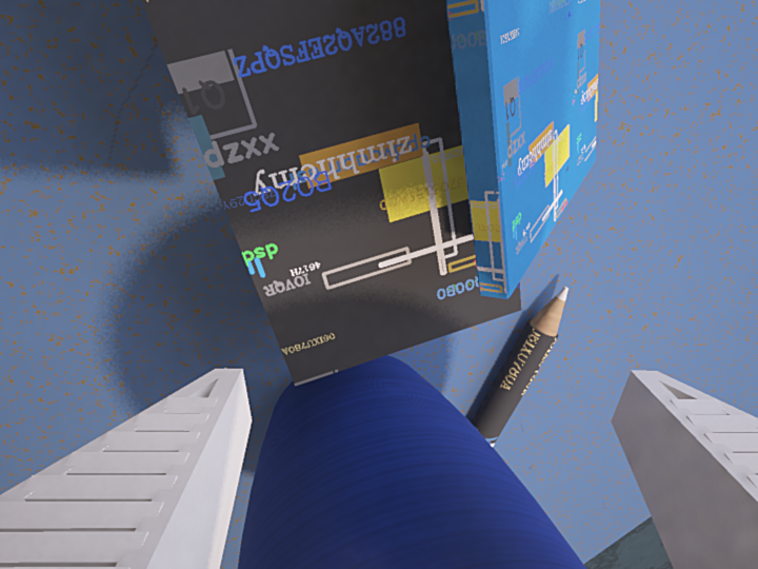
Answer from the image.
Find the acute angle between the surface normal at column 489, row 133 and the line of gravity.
45 deg
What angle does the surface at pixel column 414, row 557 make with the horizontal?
88 deg
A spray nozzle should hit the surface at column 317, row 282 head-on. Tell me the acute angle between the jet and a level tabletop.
90 deg
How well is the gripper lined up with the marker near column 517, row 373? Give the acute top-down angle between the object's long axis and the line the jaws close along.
69 deg
